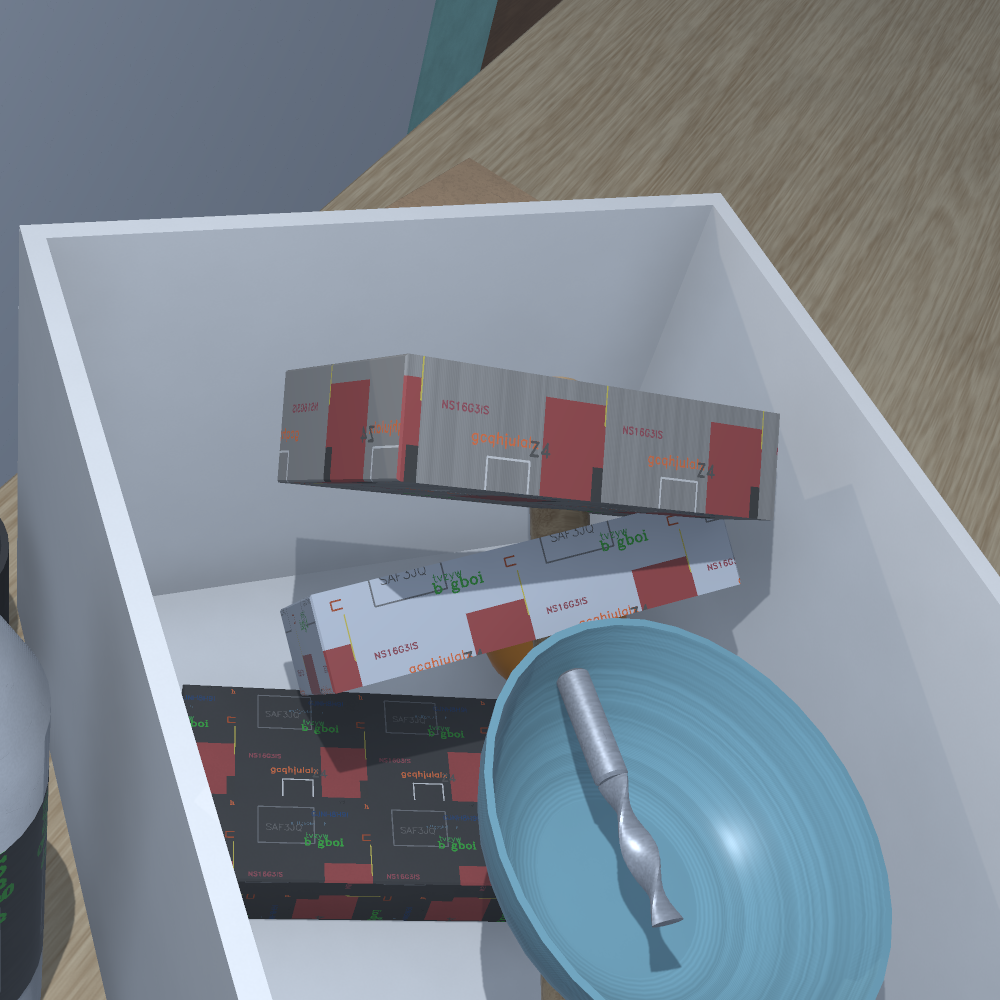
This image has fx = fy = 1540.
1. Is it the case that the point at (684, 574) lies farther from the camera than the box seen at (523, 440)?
yes
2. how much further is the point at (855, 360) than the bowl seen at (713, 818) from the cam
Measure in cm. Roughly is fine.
In this image, the point at (855, 360) is behind the bowl seen at (713, 818) by roughly 40 centimetres.
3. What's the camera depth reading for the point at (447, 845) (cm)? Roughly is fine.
The point at (447, 845) is at a depth of 64 centimetres.
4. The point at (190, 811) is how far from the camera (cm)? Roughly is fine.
The camera depth at the point at (190, 811) is 41 centimetres.
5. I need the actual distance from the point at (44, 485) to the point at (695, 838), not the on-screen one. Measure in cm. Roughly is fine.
The straight-line distance between the point at (44, 485) and the point at (695, 838) is 28 centimetres.
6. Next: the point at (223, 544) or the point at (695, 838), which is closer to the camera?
For the point at (223, 544) versus the point at (695, 838), closer to the camera is the point at (695, 838).
